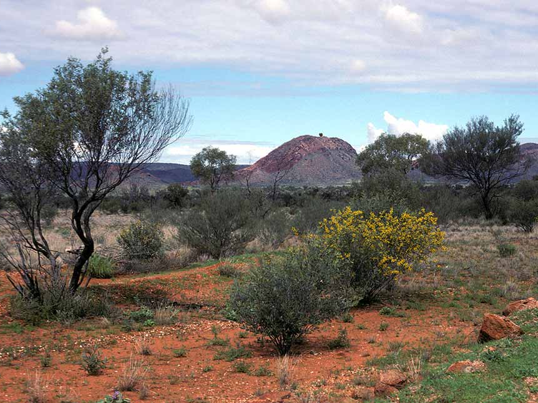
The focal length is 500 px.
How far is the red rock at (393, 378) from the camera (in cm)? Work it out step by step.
Opposite edges: (379, 374), (407, 381)
Actual span ~ 38.7 cm
Apparent span = sqrt((407 - 379)**2 + (381 - 374)**2) = 29 px
Distance from the camera = focal length * actual span / apparent span = 500 * 38.7 / 29 = 667.2 cm
